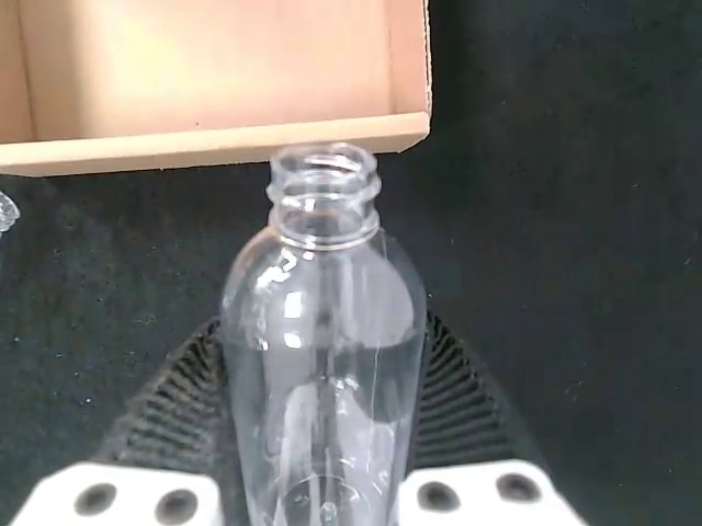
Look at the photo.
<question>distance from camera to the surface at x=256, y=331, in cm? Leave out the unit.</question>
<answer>11.0</answer>
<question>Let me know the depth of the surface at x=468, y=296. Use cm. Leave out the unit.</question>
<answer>22.4</answer>
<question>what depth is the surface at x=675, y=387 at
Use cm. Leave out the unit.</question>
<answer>23.4</answer>
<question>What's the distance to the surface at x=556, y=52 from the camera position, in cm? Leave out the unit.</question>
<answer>21.6</answer>
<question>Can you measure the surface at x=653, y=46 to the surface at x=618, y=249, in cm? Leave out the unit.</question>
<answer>9.0</answer>
